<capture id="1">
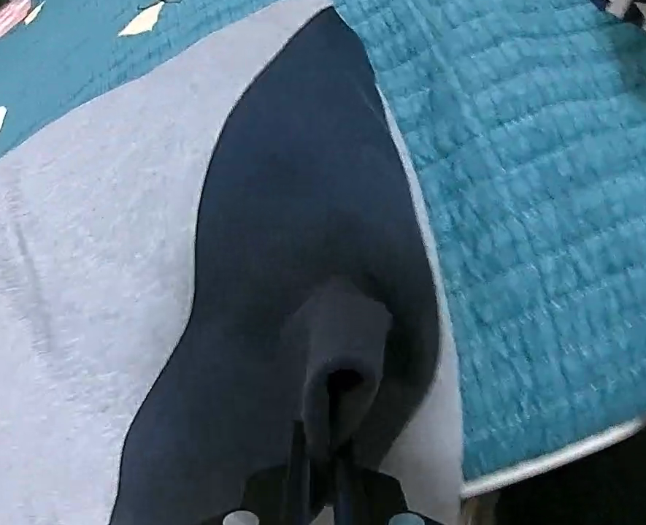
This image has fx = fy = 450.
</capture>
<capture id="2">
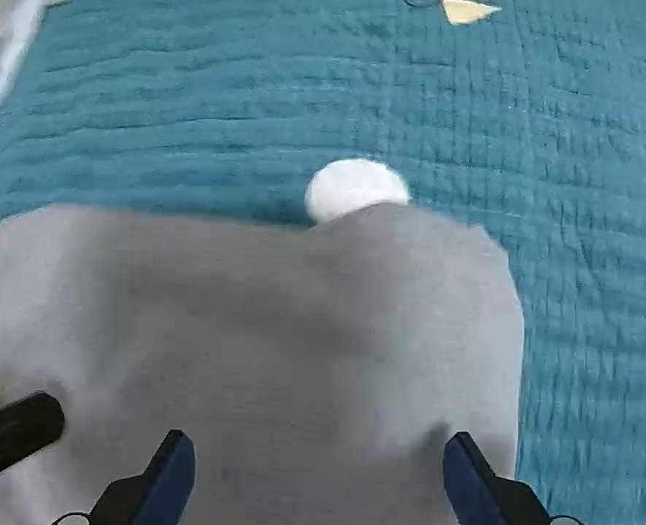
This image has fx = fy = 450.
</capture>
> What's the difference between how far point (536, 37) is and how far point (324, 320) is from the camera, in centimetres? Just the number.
4.1
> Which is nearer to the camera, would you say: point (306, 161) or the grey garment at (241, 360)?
grey garment at (241, 360)
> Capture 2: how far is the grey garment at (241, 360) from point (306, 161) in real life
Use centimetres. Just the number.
9.2
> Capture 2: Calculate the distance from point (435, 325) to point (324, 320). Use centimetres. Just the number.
3.7
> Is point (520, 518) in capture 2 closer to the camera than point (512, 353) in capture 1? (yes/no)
Yes
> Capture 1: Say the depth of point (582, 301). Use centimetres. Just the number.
14.5
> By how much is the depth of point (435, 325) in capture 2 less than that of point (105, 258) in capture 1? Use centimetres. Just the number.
7.3
